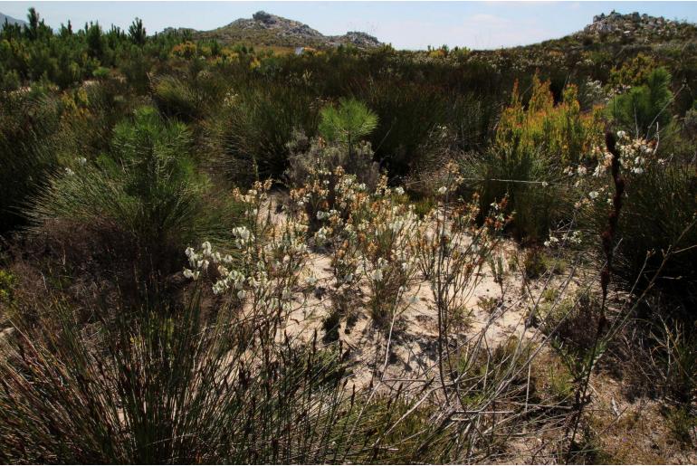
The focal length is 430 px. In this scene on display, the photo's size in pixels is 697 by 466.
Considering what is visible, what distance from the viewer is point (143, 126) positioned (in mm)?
3445

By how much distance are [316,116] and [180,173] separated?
3385 mm

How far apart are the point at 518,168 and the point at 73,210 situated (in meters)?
4.76

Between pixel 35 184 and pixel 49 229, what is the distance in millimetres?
1042

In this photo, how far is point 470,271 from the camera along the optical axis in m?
3.36

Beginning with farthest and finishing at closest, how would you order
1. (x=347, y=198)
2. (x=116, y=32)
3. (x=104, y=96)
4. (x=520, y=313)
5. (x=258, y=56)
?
(x=116, y=32) → (x=258, y=56) → (x=104, y=96) → (x=347, y=198) → (x=520, y=313)

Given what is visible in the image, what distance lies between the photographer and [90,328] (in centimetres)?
309

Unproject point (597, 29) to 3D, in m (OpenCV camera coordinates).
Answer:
(18.65, -15.23, 31.86)

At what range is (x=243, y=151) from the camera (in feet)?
20.5

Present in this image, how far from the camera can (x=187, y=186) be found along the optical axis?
386cm

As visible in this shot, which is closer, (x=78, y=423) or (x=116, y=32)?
(x=78, y=423)

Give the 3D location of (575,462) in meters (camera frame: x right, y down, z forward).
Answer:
(1.23, 1.25, 2.31)

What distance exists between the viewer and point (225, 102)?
7270mm

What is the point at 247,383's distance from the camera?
1.74 meters

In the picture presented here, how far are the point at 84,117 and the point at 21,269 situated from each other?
380cm

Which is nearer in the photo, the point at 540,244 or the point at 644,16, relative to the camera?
the point at 540,244

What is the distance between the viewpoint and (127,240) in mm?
3707

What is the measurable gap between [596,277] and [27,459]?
151 inches

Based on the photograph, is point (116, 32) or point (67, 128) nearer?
point (67, 128)

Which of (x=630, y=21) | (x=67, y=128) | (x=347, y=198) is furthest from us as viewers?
(x=630, y=21)

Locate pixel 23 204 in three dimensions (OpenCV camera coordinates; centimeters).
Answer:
(-347, -30, 455)

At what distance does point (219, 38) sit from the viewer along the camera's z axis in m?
46.2

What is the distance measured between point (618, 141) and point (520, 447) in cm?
321
